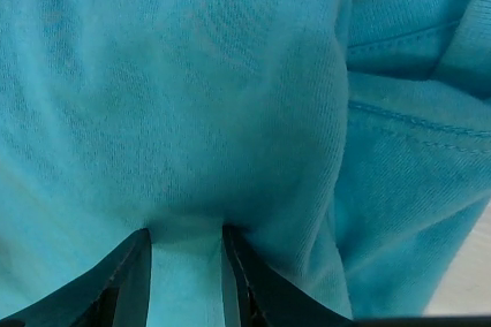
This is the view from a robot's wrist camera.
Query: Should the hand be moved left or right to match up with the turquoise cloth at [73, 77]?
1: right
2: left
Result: 2
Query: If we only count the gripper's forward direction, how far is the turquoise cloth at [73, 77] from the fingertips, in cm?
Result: 1.3cm
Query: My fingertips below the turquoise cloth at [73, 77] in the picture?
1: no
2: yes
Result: 2
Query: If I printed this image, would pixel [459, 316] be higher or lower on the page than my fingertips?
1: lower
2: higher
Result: 1
